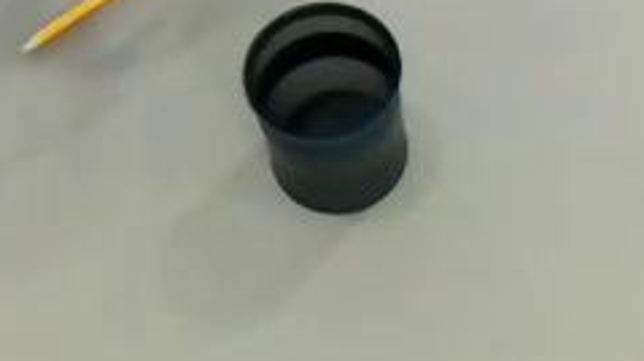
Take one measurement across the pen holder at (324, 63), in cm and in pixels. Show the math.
True span ≈ 11.6 cm
Opposite edges: (317, 3), (331, 210)
Apparent span = sqrt((331 - 317)^2 + (210 - 3)^2) = 207 px
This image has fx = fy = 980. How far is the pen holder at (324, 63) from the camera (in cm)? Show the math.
Distance from the camera = focal length * true span / apparent span = 980 * 11.6 / 207 = 54.9 cm
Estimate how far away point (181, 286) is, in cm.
57.2
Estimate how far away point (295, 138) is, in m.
0.491
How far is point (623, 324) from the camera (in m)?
0.521
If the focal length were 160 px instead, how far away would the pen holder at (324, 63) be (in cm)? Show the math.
Distance from the camera = focal length * true span / apparent span = 160 * 11.6 / 207 = 9.0 cm
